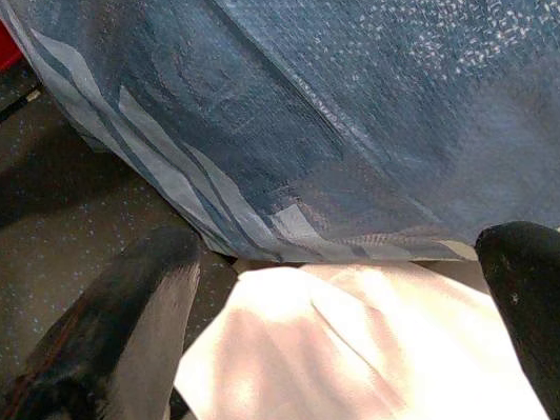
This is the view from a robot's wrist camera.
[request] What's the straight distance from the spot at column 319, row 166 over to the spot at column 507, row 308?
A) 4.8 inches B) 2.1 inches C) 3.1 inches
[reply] A
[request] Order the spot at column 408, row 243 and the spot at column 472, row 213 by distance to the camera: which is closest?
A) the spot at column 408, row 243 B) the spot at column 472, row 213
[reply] B
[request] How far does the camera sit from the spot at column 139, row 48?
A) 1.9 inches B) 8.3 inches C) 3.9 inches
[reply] B
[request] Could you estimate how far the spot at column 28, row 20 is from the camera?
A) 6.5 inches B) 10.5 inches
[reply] B
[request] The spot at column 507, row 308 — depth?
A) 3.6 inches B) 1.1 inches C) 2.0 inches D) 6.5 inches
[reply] A
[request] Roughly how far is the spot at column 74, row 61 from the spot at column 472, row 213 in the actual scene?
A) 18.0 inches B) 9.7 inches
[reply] B
